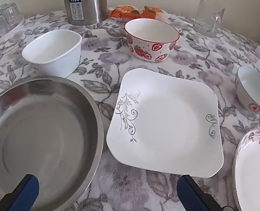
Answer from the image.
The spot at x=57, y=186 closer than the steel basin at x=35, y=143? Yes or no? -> Yes
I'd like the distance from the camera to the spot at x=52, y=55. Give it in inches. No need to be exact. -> About 13 in
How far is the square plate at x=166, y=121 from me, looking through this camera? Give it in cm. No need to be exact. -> About 25 cm
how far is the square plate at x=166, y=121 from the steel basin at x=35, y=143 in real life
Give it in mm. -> About 204 mm
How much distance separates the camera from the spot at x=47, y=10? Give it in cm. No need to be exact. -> About 52 cm
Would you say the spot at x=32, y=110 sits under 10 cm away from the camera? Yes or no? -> No
